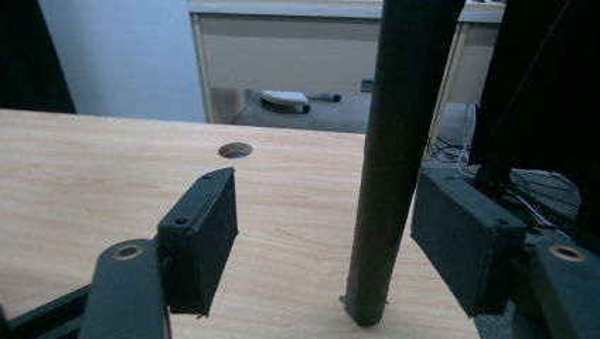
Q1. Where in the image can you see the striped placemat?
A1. The camera can't see the striped placemat from here.

